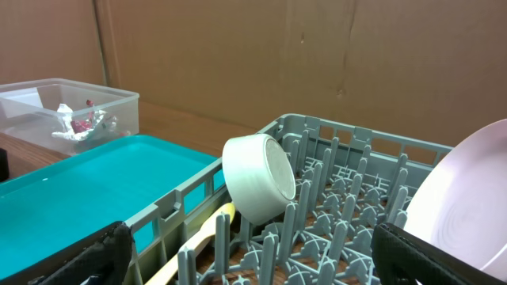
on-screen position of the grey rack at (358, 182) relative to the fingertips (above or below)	above
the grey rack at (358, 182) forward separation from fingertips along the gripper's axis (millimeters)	264
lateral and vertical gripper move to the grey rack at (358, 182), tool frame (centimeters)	16.4 to the right, then 15.1 down
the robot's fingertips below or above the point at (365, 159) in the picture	below
